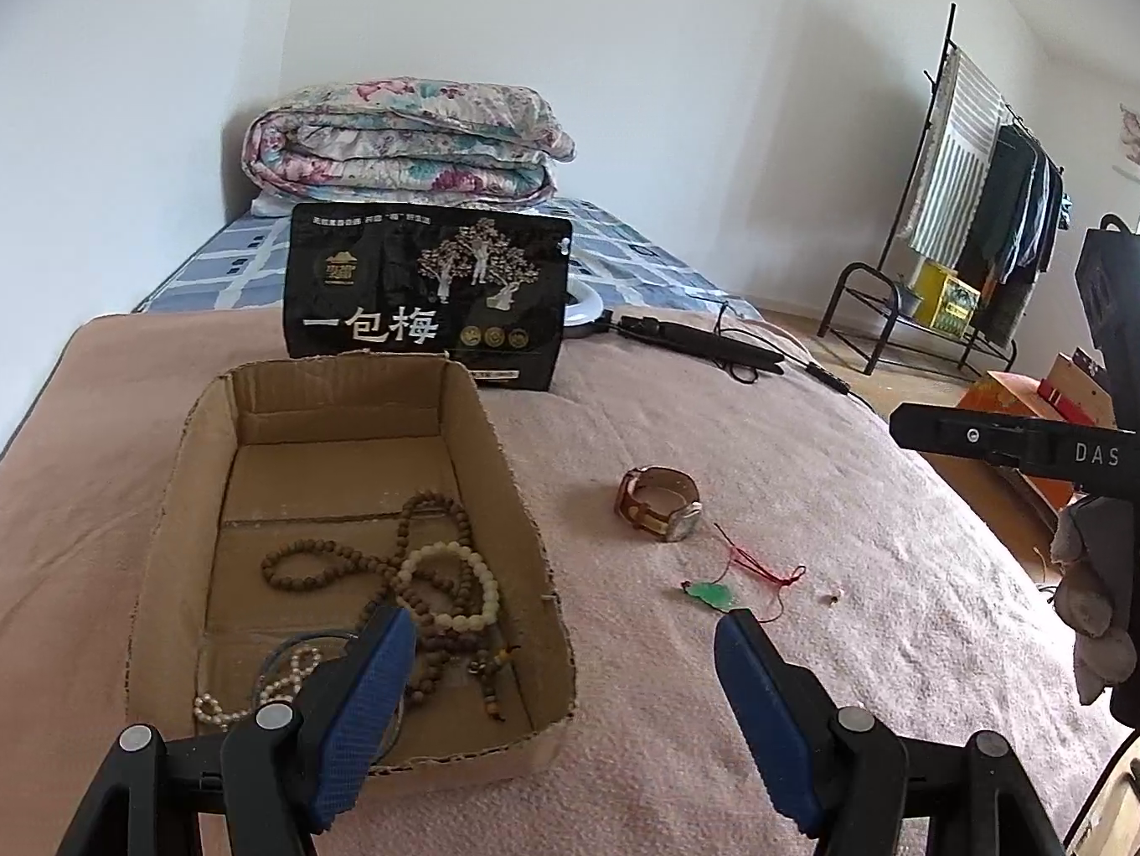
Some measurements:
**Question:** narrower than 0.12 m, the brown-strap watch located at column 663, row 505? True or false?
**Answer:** true

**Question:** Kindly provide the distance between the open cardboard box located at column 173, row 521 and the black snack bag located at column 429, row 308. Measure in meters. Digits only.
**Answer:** 0.27

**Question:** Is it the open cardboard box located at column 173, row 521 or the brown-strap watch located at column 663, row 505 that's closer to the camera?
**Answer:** open cardboard box

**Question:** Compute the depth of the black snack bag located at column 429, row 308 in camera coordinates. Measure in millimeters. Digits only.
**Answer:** 399

